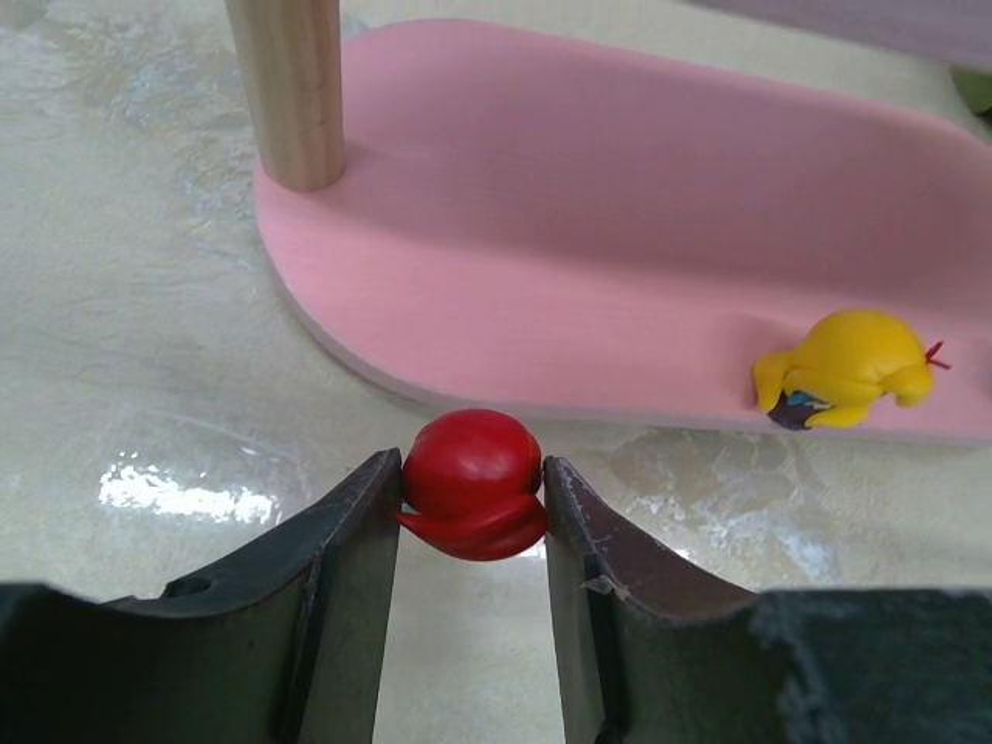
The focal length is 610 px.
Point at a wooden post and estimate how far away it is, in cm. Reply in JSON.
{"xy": [287, 39], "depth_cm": 15.7}
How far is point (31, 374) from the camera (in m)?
0.202
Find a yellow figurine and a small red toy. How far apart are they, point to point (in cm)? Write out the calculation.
Yellow figurine: at (859, 355), depth ≈ 18.4 cm
Small red toy: at (473, 461), depth ≈ 12.8 cm
Gap in the image plane ≈ 11.8 cm
Depth gap = 18.4 − 12.8 = 5.6 cm
Straight-line distance = √(gap in the image plane² + depth gap²) = √(11.8² + 5.6²) = 13.1 cm
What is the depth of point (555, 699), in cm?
20.3
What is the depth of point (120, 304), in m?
0.216
